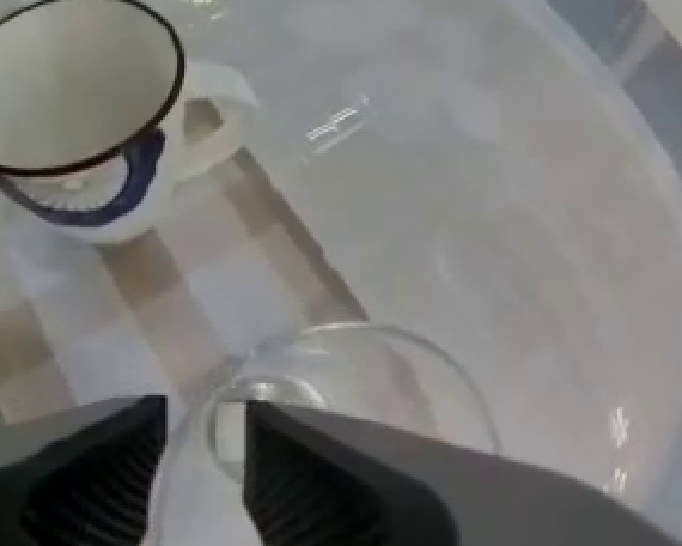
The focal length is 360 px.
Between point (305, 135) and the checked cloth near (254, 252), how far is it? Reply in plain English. The estimated distance from point (305, 135) to the checked cloth near (254, 252) is 3.1 in.
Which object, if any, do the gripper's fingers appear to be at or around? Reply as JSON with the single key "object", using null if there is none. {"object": "clear glass"}
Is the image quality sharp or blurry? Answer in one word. Blurry
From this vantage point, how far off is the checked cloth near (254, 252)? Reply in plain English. The distance from the camera to the checked cloth near (254, 252) is 7.0 in.
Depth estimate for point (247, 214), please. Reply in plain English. The range from the camera to point (247, 214) is 7.1 in.
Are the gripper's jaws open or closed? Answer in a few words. Partly open, with a gap
